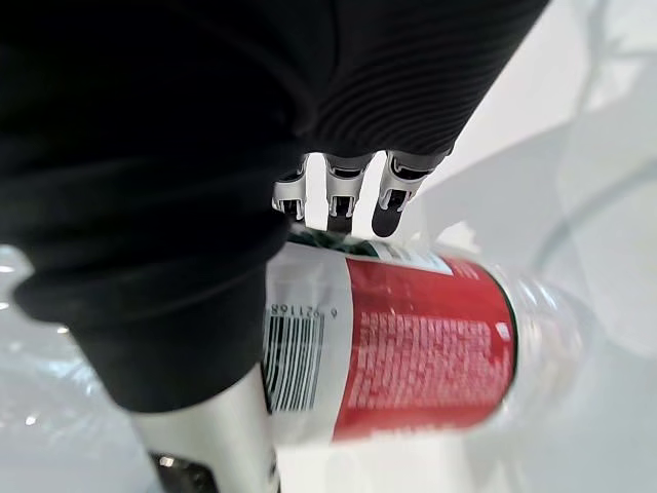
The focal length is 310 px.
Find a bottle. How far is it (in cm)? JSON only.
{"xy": [391, 339], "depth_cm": 8.6}
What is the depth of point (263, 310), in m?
0.067
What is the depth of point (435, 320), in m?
0.090
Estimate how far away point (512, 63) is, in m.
0.146
